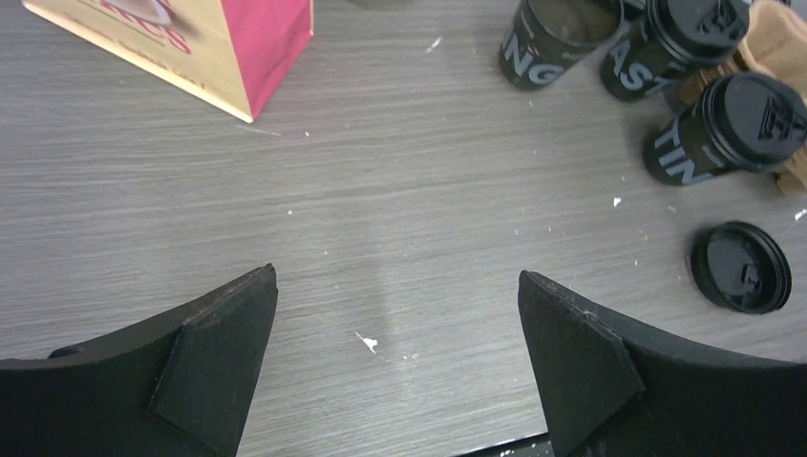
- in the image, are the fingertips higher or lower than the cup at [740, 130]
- The fingertips are lower in the image.
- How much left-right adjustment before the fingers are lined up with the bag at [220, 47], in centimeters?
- Should be 11.8 centimeters to the left.
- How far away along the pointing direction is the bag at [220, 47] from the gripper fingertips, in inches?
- 7.2 inches ahead.
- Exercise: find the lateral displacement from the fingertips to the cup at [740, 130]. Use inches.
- Something like 10.8 inches to the right.
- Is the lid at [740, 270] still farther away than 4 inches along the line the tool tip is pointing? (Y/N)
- Y
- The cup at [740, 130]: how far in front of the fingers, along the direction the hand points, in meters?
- 0.190 meters ahead.
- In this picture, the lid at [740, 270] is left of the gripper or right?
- The lid at [740, 270]? right.
